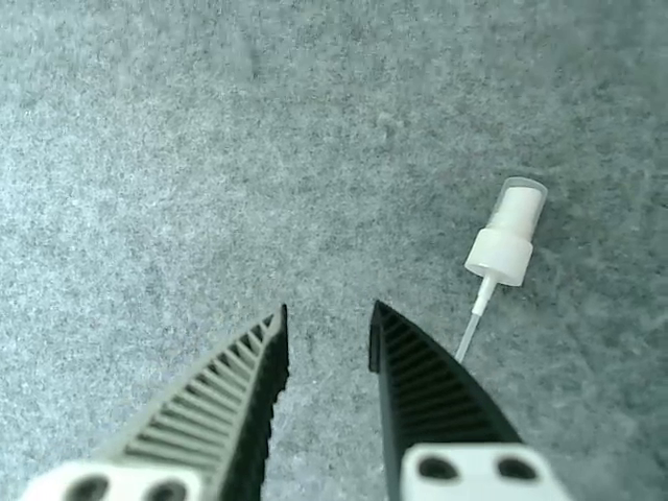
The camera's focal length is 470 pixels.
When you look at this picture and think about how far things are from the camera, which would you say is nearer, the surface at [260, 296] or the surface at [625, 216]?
The nearer to the camera, of the surface at [260, 296] and the surface at [625, 216], is the surface at [625, 216].

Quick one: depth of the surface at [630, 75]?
In camera coordinates, the surface at [630, 75] has a depth of 187 mm.

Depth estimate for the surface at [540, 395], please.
From the viewpoint of this photo, the surface at [540, 395] is 189 mm away.

